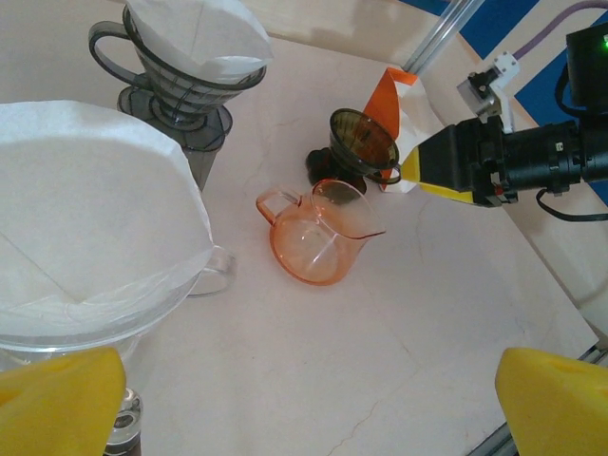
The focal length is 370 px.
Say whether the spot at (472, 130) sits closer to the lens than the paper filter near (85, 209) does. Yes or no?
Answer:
No
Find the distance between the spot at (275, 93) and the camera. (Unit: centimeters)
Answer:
58.6 centimetres
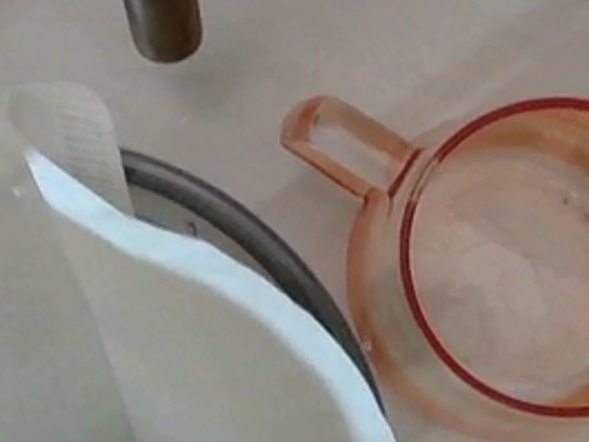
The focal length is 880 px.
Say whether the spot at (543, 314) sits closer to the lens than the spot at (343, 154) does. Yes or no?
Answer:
No
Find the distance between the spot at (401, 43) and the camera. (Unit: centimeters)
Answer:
29.9 centimetres
